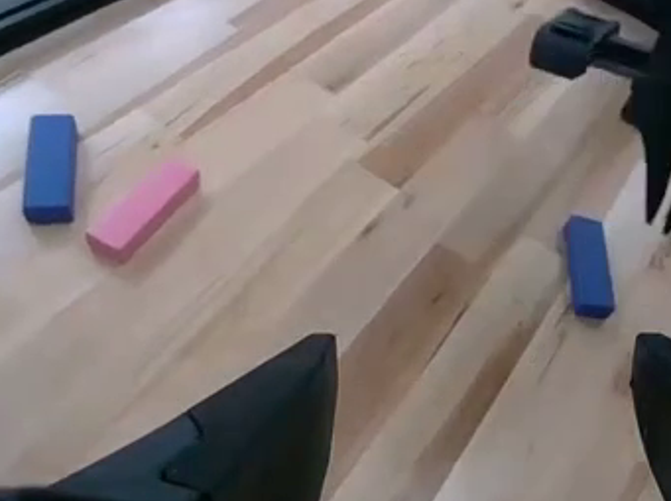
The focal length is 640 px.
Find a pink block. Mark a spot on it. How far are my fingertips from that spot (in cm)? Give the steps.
Where the fingertips would meet: pixel (492, 366), depth ≈ 11.0 cm
Pink block: pixel (128, 222), depth ≈ 37.1 cm
Forward = object depth − fingertip depth = 37.1 − 11.0 = 26.1 cm
Right of the fingertips ≈ -18.8 cm
Down from the fingertips ≈ -3.8 cm
Straight-line distance = √(forward² + right² + down²) = √(26.1² + (-18.8)² + (-3.8)²) = 32.4 cm
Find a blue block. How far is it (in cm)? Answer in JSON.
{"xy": [56, 132], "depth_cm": 39.3}
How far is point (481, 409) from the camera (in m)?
0.37
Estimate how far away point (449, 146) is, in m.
0.49
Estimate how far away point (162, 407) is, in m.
0.33
